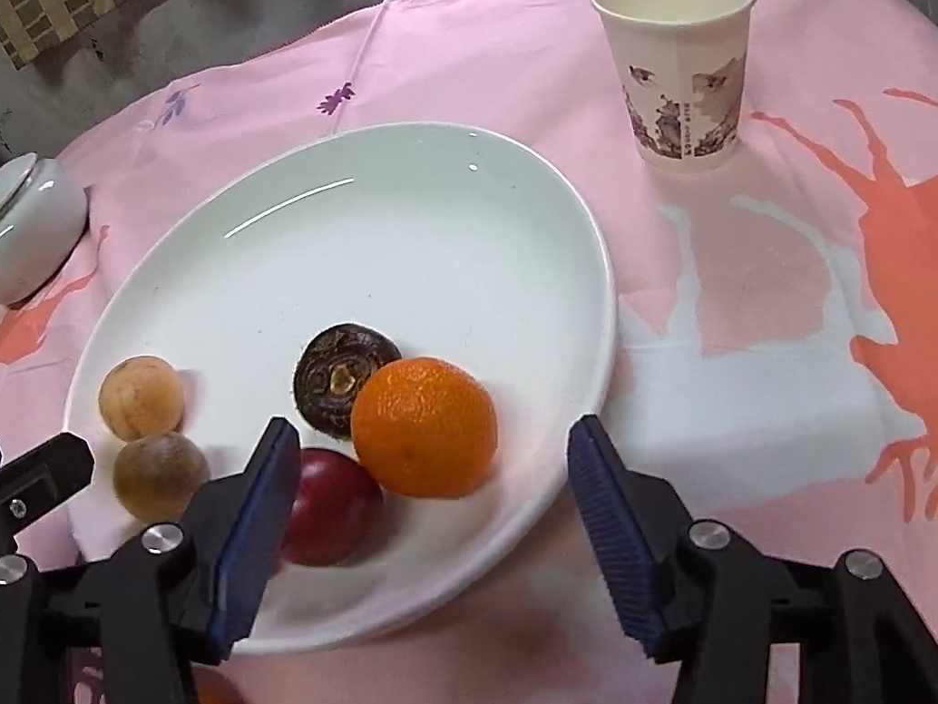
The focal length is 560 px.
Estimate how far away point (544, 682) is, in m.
0.13
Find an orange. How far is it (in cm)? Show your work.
Location: (422, 421)
Opposite edges: (351, 427), (496, 427)
Span in pixels = 496 - 351 = 145 px
Physical span ≈ 4.3 cm
Distance = focal length × physical span / span in pixels = 560 × 4.3 / 145 = 16.6 cm
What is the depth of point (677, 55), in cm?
19.0
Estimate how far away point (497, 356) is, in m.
0.21
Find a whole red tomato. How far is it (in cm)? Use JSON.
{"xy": [341, 503], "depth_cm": 15.3}
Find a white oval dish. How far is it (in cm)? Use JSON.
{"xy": [452, 240], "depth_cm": 25.4}
